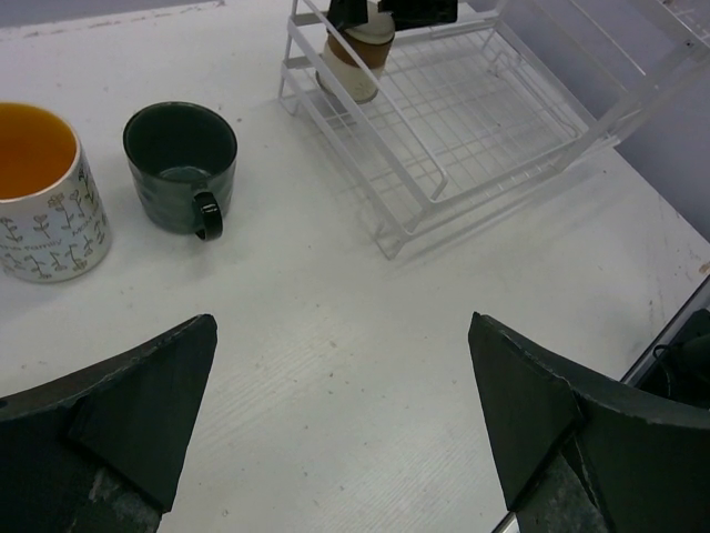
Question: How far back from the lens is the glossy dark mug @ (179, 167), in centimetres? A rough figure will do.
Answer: 43

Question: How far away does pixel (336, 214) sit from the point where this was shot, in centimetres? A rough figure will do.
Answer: 48

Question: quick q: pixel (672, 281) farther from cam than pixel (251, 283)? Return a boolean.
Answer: True

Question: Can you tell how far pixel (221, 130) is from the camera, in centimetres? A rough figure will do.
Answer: 39

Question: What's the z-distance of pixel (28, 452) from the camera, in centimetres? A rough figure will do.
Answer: 7

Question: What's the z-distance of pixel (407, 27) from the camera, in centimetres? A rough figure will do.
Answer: 45

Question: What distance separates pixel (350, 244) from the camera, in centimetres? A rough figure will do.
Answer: 47

